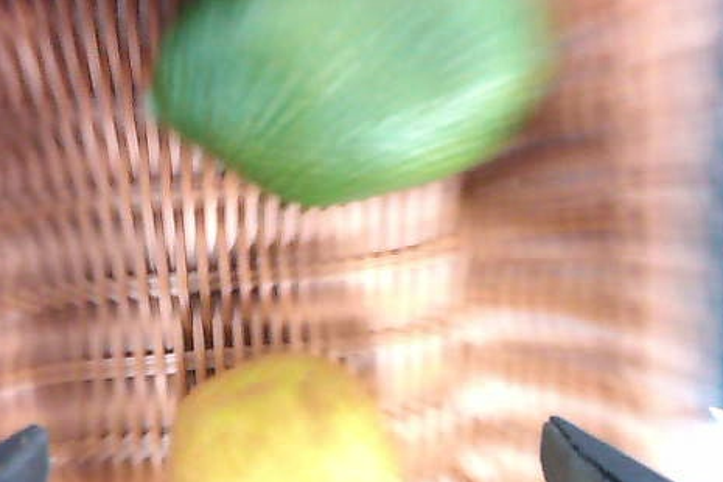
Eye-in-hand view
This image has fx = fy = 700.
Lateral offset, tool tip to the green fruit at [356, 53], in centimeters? Right: 1.2 cm.
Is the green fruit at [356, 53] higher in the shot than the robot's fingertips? Yes.
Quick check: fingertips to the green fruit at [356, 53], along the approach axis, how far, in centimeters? 5.5 cm.
